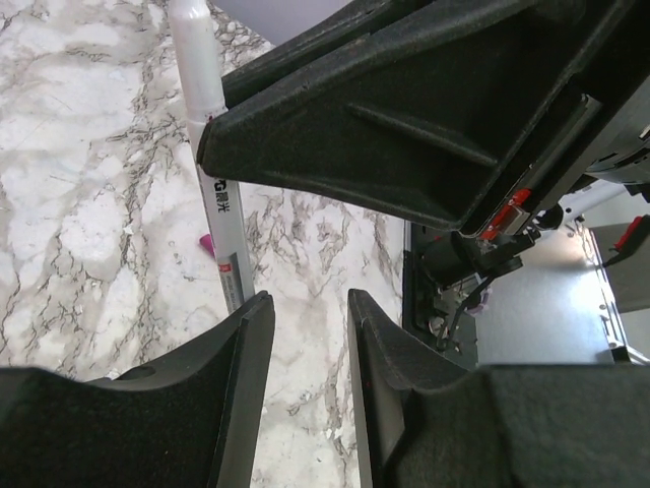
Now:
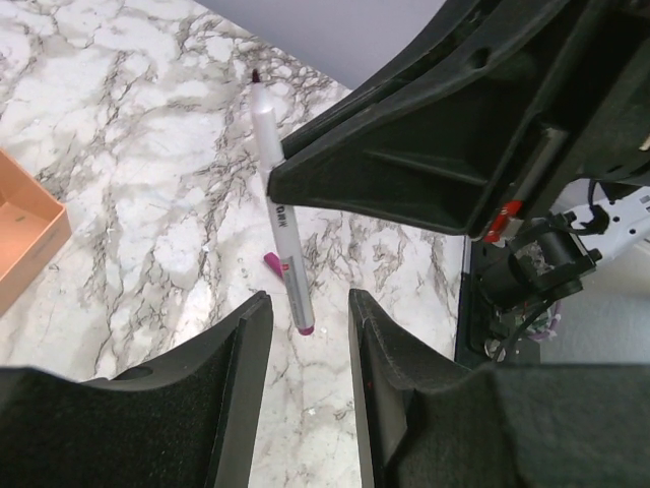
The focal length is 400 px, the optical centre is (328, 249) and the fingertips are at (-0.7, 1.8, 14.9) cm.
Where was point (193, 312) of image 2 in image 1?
[117, 308]
